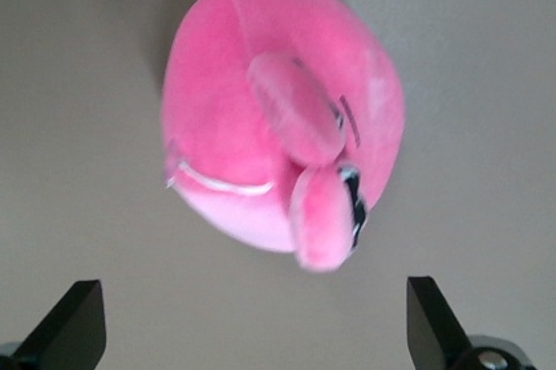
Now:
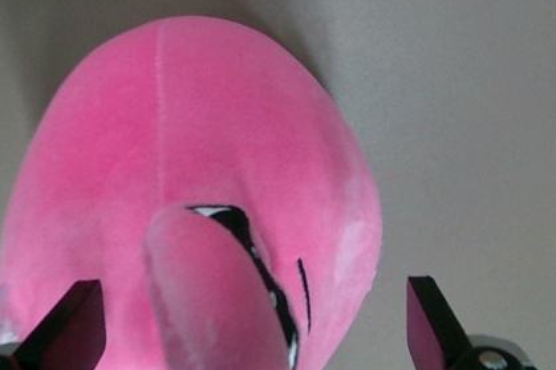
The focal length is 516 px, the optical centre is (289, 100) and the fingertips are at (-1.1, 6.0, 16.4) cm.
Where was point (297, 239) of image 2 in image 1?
[338, 84]
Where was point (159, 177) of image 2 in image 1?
[248, 54]
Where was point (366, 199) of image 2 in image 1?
[383, 65]
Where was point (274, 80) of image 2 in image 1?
out of view
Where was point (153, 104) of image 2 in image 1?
[236, 18]
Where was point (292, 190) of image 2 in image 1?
[328, 54]
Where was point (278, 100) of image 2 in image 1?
[310, 5]
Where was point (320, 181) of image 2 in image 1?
[346, 48]
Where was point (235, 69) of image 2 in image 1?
out of view
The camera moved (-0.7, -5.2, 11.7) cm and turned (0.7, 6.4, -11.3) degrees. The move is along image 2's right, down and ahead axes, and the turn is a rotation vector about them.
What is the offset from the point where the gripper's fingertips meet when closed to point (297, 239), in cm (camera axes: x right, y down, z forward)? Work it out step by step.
Match in image 1: (338, 84)
Lens distortion: small
Corrected for the turn = (338, 84) rotated by (-0.7, -6.4, 11.3) degrees = (282, 95)
Shift in y = 95 − 239 = -144 px
Pixels from centre = 95 − 100 = -5 px
Depth = (focal length × move down − pixels from centre × move ahead) / shift = (516 × (-5.2) − (-5) × 11.7) / (-144) = (-2683.2 − (-58.5)) / (-144) = -2624.7 / (-144) = 18.2 cm
Right of the camera = (x − centre x) × depth / focal length = (297 − 289) × 18.2 / 516 = 0.3 cm
Down from the camera = (y − centre y) × depth / focal length = (239 − 100) × 18.2 / 516 = 4.9 cm
Offset = (right, down, depth) − fingertips = (0.3, 4.9, 18.2) − (-1.1, 6.0, 16.4) = (1.4, -1.1, 1.8) cm
Between the fingers? no
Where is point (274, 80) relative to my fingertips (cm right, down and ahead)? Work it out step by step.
Match in image 1: out of view, so can't triangulate
Estimated depth ≈ 20.7 cm
Right of the camera = (x − centre x) × depth / focal length = (274 − 289) × 20.7 / 516 = -0.6 cm
Down from the camera = (y − centre y) × depth / focal length = (80 − 100) × 20.7 / 516 = -0.8 cm
Offset = (right, down, depth) − fingertips = (-0.6, -0.8, 20.7) − (-1.1, 6.0, 16.4) = (0.5, -6.8, 4.3) cm
Between the fingers? no
